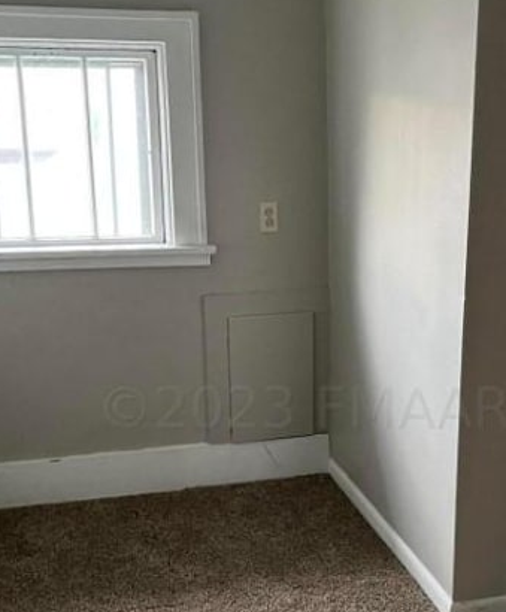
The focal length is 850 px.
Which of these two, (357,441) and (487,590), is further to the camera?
(357,441)

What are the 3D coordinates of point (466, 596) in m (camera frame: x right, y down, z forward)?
(0.61, 0.84, 2.38)

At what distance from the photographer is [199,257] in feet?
10.4

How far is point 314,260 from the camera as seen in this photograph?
330 cm

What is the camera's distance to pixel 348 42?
115 inches

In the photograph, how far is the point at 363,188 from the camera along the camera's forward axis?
2882mm

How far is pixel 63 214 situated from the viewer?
3140mm

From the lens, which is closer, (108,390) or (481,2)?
(481,2)

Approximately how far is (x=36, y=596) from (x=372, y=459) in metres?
1.19

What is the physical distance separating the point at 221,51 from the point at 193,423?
1.40 m

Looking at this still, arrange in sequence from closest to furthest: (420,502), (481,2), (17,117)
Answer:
(481,2) → (420,502) → (17,117)

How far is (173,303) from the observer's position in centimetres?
324

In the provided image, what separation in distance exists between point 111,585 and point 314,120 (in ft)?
5.86

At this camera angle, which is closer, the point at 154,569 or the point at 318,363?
the point at 154,569

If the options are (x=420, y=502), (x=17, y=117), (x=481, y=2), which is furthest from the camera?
(x=17, y=117)

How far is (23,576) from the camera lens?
2.76 metres

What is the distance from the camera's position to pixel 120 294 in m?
3.19

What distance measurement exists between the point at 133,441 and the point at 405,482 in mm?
1146

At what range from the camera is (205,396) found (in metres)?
3.34

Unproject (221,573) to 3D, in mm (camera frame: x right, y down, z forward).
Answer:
(-99, 865, 2732)

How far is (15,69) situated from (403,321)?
1.59 metres

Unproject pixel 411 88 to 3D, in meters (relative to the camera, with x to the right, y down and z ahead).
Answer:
(0.46, -0.63, 2.44)

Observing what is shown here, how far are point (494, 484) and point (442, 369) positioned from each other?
355 mm
